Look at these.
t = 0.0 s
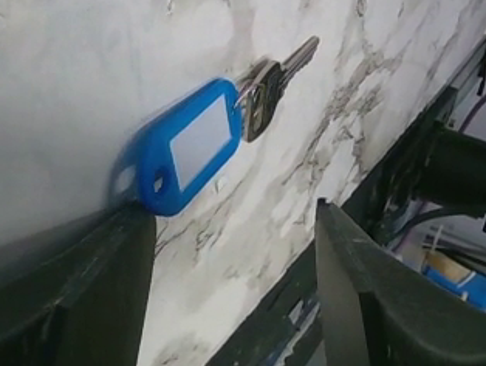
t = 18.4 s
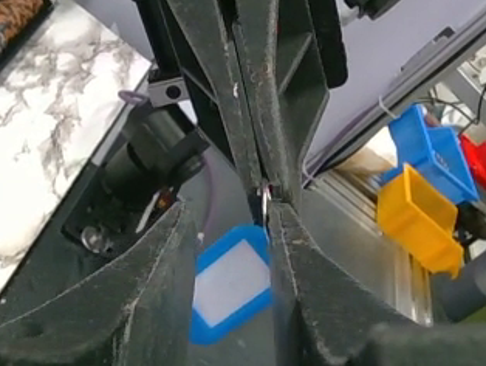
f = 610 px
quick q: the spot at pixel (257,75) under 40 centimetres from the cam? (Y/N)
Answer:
Y
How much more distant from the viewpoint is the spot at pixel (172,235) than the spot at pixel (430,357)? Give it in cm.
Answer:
8.8
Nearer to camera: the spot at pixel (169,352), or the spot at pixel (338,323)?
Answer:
spot at pixel (338,323)
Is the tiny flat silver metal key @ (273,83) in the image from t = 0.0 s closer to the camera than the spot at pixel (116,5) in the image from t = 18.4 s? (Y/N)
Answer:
Y
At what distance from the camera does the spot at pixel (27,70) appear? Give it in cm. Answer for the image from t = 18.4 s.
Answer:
70.7
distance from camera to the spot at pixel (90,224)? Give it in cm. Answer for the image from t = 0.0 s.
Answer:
13.6
